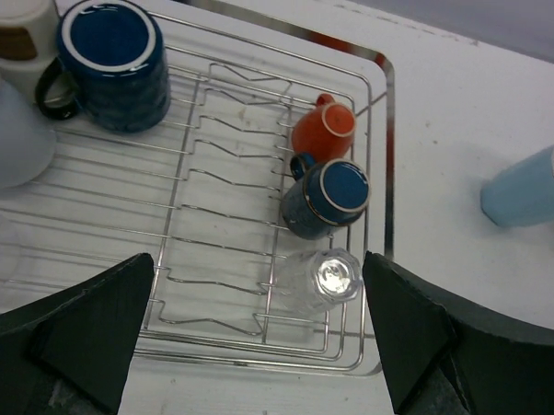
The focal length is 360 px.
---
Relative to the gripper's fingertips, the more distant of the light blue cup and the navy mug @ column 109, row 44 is the light blue cup.
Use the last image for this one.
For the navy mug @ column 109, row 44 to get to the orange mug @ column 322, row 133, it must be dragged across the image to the right.
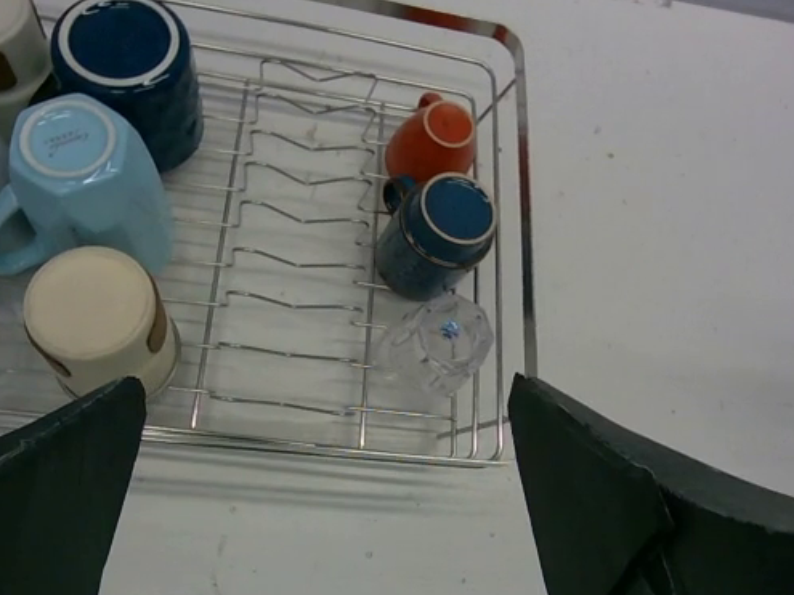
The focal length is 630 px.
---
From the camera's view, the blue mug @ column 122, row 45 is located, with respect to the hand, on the left.
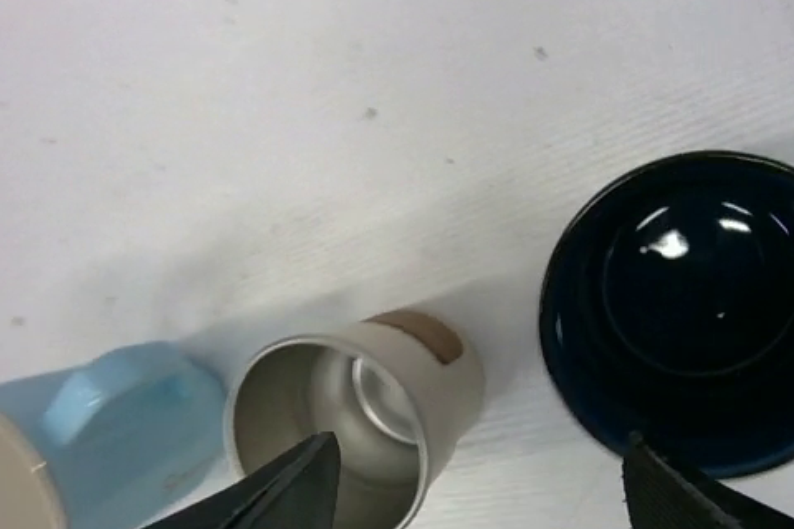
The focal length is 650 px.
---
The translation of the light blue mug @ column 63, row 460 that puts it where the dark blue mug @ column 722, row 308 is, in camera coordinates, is 23 centimetres right, 5 centimetres up and 1 centimetre back.
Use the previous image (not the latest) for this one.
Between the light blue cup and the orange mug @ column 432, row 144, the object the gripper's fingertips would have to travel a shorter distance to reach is the light blue cup.
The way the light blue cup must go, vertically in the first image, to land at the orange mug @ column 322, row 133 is up.
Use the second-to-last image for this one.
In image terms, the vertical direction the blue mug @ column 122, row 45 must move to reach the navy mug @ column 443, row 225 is down.
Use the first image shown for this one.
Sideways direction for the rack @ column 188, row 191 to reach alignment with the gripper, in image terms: right.
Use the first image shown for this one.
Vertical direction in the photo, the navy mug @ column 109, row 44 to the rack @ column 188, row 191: down.
